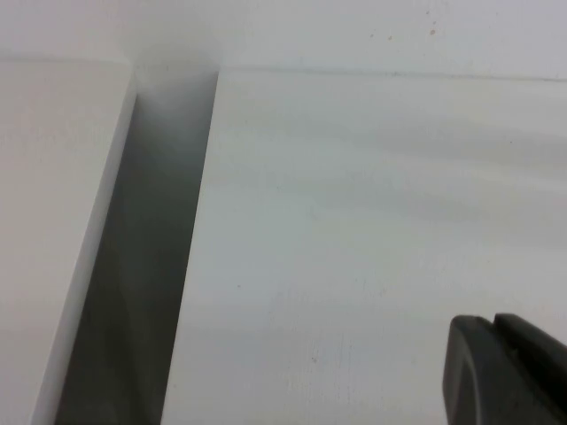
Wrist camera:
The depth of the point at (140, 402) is 89.9 cm.
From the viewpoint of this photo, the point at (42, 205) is 38.4 cm away.
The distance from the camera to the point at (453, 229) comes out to 38.7 cm.
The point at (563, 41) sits 55.7 cm from the camera.
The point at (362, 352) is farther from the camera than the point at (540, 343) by 20.5 cm.
